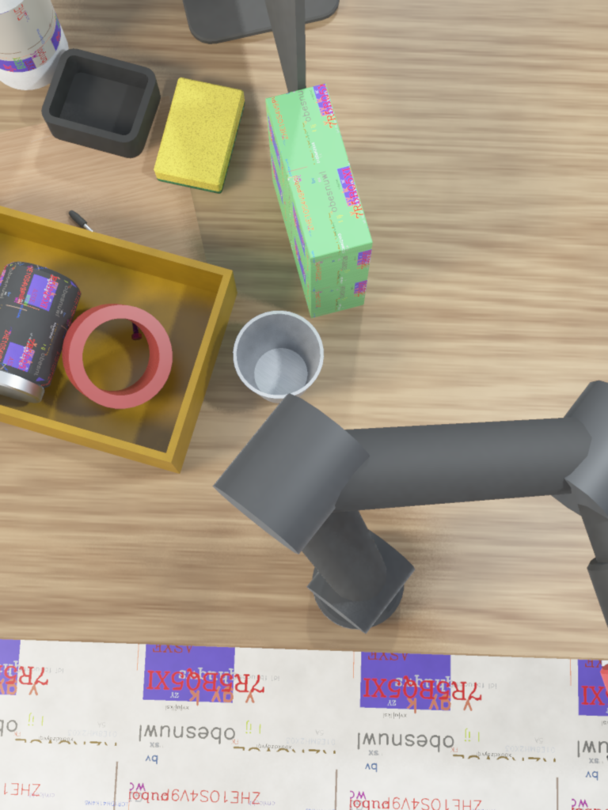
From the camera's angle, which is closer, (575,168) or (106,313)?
(106,313)

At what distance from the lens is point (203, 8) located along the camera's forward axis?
1.287m

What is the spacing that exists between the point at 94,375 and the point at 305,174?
32.2 cm

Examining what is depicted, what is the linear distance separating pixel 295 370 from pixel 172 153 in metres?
0.265

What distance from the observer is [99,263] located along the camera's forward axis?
4.053ft

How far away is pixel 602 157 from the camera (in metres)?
1.259

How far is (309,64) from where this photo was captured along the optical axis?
1284 mm

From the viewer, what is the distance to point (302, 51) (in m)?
1.012

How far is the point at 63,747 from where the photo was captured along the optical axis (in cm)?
177.5

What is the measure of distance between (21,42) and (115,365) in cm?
34.0

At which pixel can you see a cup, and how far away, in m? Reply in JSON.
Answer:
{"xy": [278, 355], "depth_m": 1.213}

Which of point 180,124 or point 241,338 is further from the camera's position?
point 180,124

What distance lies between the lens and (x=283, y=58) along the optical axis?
1146 mm

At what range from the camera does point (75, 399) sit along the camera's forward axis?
1206mm

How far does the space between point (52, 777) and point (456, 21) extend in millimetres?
1222

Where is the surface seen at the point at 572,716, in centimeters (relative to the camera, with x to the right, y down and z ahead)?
(40.8, 47.2, 177.7)

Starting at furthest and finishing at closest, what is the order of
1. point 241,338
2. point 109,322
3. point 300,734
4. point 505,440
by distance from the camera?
1. point 300,734
2. point 109,322
3. point 241,338
4. point 505,440

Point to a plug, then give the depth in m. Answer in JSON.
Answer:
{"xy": [79, 220], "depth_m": 1.239}

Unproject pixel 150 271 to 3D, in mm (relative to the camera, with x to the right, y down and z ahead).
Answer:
(-159, -139, 1220)
